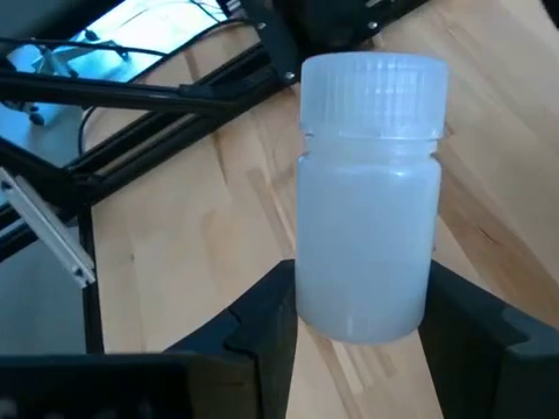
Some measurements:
What's the distance to the white bottle located at column 369, row 198 from the camera position? Give it in mm. Leave out the unit. -> 78
So how far away from us is the point at column 278, row 210 in this picture? Give it in mm. Leave out the unit. -> 385
Work out how far the point at column 149, row 314 is from the camera's viewpoint. Give it in mm. Leave out the unit. -> 401
Estimate the distance between the camera and the point at column 514, row 140. Give it in mm. Leave out the unit. -> 310
